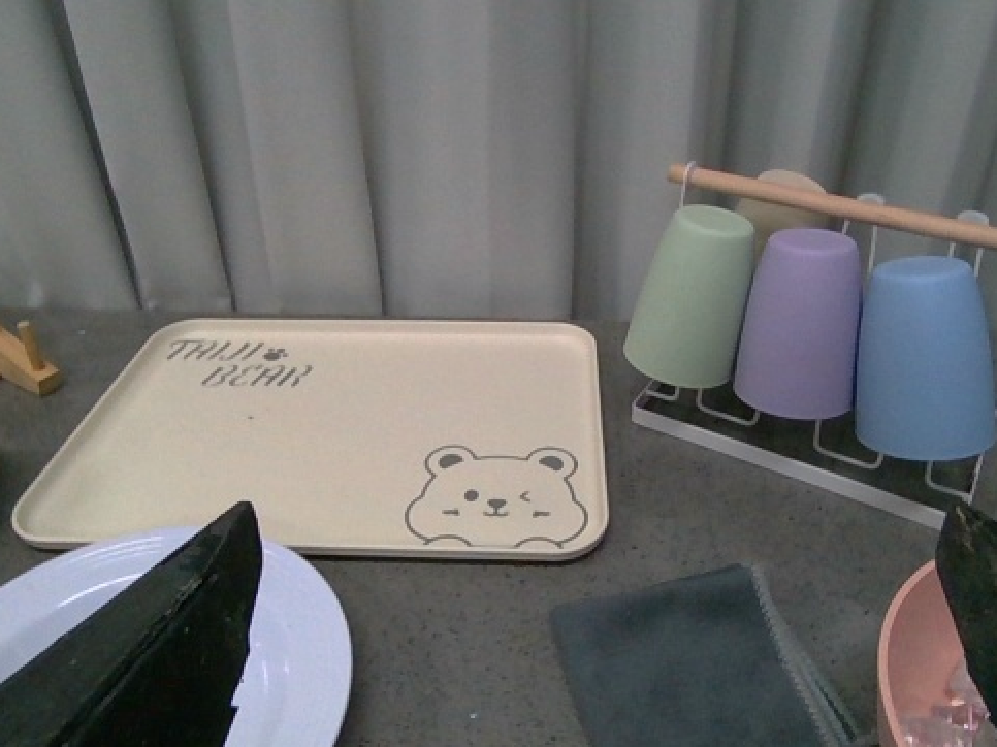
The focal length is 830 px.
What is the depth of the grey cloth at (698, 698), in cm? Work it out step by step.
Physical size ≈ 12.1 cm
Opposite edges: (588, 735), (811, 661)
Size in pixels = sqrt((811 - 588)^2 + (735 - 661)^2) = 235 px
Depth = focal length * physical size / size in pixels = 830 * 12.1 / 235 = 42.7 cm
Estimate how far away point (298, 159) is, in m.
0.678
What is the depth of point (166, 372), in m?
0.683
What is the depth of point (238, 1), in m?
0.608
